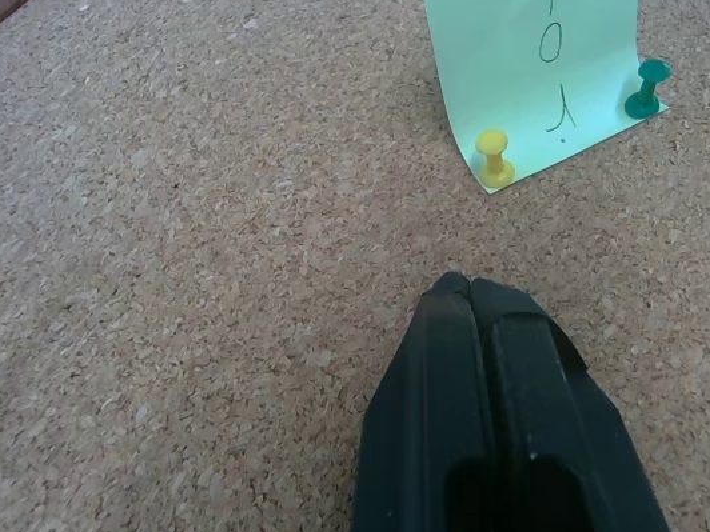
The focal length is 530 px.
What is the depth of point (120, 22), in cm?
16.2
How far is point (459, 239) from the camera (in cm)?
11.6
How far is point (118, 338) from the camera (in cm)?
10.9
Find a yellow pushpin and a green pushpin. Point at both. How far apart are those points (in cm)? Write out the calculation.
Yellow pushpin: at (494, 159), depth ≈ 11.5 cm
Green pushpin: at (646, 88), depth ≈ 12.1 cm
Difference across the image ≈ 4.0 cm
Depth difference = 12.1 - 11.5 = 0.6 cm
Distance = √(difference across the image² + depth difference²) = √(4.0² + 0.6²) = 4.0 cm
